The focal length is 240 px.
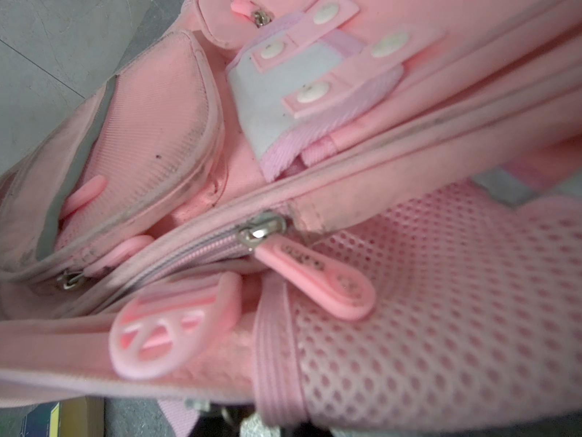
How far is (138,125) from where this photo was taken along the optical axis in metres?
0.137

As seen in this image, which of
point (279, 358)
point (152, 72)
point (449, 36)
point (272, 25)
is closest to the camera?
point (279, 358)

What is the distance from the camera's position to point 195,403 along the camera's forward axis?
0.217 ft

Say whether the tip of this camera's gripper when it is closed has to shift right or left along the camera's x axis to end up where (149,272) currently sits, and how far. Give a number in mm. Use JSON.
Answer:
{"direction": "left", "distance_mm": 43}

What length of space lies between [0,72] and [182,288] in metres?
0.676

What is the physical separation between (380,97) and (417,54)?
0.023m

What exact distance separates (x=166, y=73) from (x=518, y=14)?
17.2cm

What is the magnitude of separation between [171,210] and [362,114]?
7.5 centimetres

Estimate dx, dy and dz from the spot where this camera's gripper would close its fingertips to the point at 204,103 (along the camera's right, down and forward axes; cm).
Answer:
(-3.3, -10.2, 1.9)

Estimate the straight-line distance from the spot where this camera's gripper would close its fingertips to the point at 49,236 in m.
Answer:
0.121

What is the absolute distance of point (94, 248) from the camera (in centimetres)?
9.3

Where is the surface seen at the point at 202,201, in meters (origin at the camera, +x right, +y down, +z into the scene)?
(-0.035, -0.006, 0.093)

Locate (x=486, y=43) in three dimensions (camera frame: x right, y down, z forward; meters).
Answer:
(0.054, -0.046, 0.075)

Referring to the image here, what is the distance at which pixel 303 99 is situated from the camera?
8.5 cm

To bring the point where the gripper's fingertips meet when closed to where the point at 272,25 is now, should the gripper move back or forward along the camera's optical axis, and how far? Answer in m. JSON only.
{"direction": "forward", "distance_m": 0.045}

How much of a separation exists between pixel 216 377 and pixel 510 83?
105 mm

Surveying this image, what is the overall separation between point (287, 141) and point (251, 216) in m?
0.025

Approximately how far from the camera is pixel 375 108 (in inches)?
3.05

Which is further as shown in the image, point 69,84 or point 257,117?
point 69,84

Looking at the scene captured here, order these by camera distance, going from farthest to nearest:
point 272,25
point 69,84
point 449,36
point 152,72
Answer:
point 69,84
point 152,72
point 272,25
point 449,36

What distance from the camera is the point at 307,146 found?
0.078 meters

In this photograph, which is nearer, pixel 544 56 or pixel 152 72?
pixel 544 56

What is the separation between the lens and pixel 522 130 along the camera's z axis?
0.068 m

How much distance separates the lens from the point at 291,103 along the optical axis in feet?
0.292

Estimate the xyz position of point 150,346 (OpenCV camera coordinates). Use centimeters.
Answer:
(-4.0, 3.3, 6.5)

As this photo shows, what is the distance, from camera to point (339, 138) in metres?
0.076
